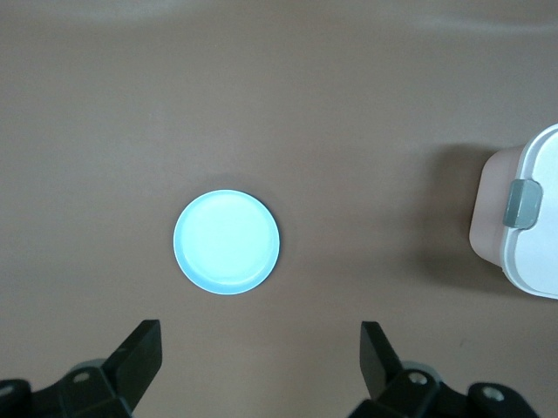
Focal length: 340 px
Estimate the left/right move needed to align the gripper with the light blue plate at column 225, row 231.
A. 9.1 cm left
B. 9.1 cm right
A
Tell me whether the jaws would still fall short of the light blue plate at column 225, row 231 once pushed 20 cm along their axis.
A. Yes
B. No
A
